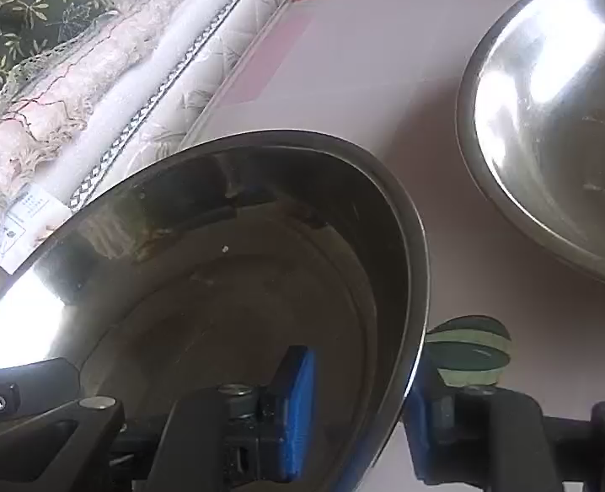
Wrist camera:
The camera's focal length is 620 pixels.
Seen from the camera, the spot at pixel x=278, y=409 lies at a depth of 0.10 m.
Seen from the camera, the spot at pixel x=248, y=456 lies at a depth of 0.10 m.
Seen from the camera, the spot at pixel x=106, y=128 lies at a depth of 0.45 m.
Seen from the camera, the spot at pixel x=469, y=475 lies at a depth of 0.09 m.
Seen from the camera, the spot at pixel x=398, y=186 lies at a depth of 0.16 m.
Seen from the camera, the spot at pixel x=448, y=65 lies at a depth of 0.30 m.
